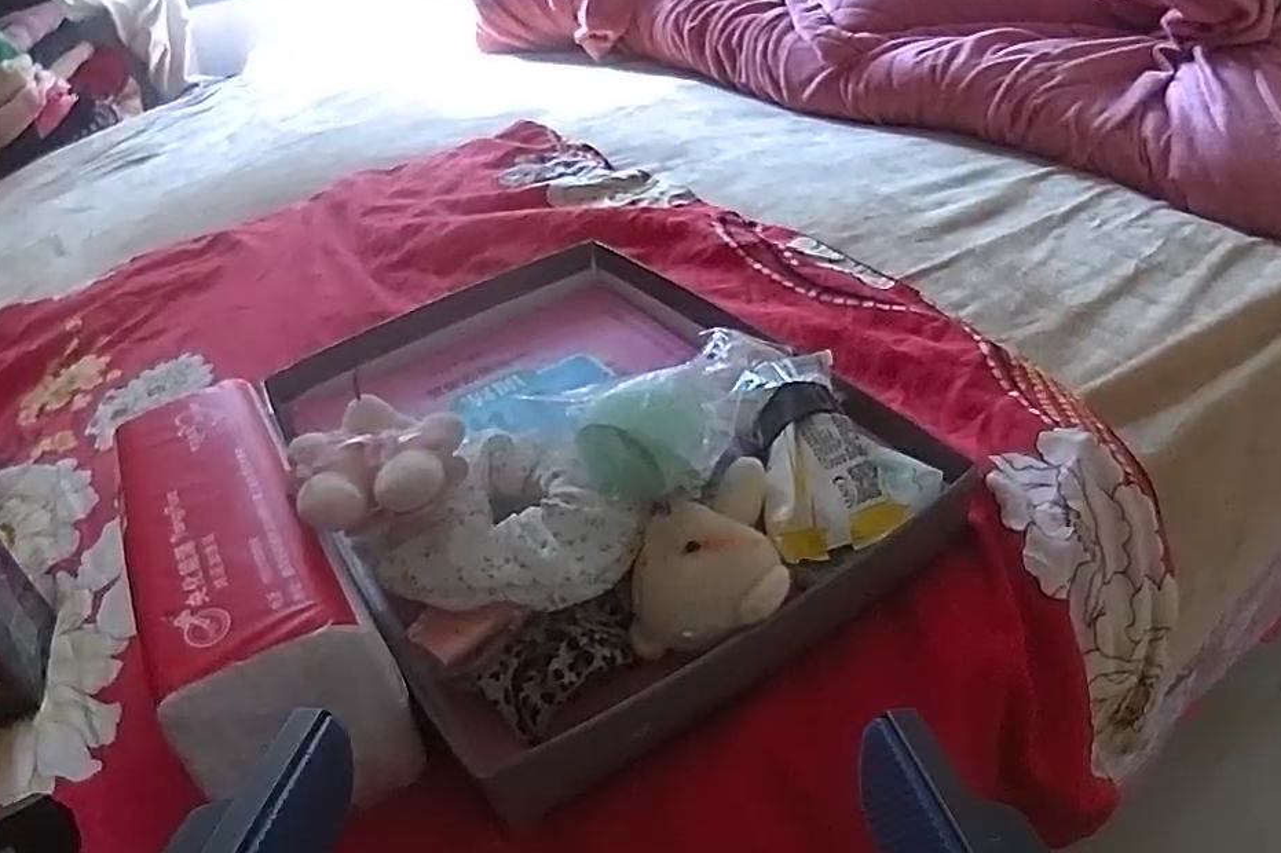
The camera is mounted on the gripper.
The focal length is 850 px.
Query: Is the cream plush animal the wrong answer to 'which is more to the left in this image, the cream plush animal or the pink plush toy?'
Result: yes
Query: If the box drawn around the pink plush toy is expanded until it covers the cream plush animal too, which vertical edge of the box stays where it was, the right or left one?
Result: left
